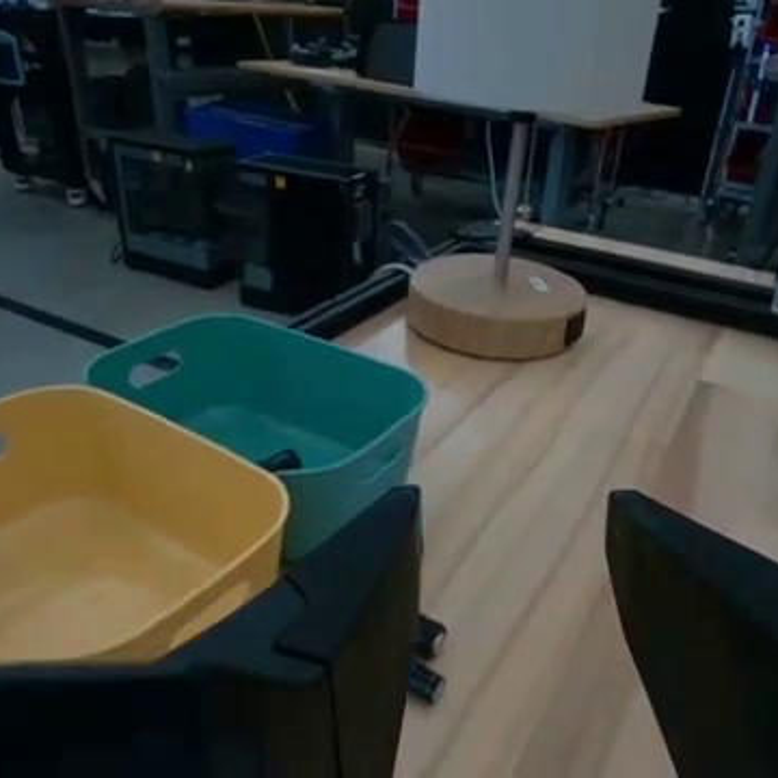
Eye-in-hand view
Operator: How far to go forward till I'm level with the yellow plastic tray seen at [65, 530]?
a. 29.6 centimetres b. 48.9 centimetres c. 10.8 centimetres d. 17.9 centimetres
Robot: d
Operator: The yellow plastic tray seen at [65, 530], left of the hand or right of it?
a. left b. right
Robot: a
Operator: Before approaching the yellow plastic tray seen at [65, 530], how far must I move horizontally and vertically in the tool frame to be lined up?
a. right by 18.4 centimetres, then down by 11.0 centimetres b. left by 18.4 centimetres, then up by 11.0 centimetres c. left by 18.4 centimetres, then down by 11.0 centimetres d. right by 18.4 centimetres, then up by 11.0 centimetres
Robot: c
